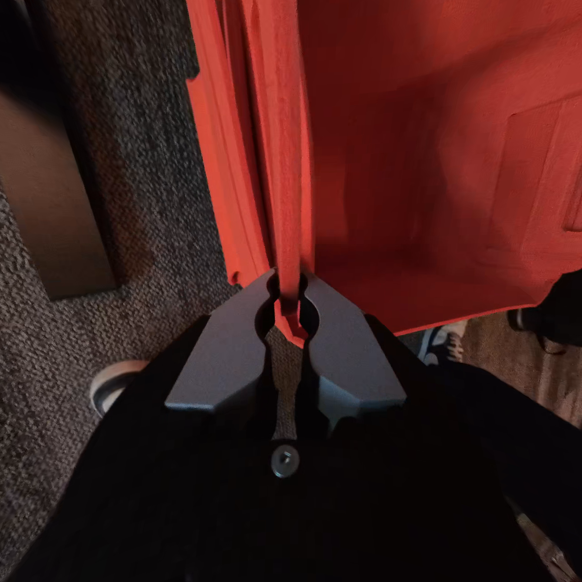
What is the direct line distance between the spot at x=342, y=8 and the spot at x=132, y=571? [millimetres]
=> 304 millimetres
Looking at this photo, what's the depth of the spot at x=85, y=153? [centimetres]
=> 31.5 centimetres
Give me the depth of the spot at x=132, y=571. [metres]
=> 0.037 metres
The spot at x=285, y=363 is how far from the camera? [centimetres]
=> 51.5 centimetres
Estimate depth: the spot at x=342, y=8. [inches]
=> 7.3 inches
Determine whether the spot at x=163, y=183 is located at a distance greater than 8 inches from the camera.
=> yes
